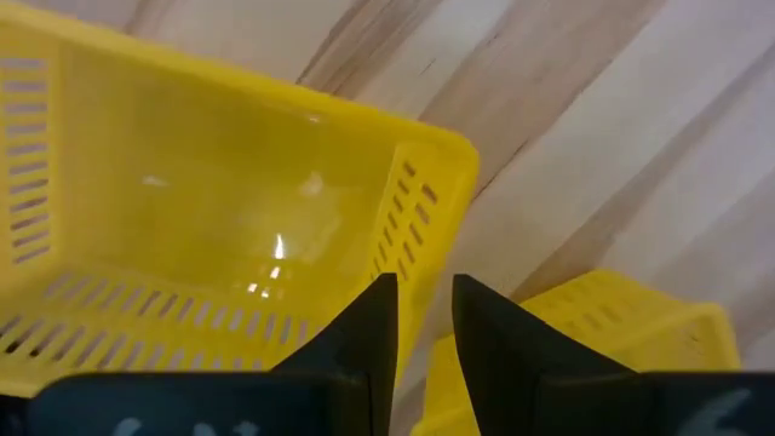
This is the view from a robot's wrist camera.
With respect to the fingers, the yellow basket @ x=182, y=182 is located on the left.
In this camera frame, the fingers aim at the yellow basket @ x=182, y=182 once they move up.
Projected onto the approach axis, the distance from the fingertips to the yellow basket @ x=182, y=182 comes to 6.3 cm.
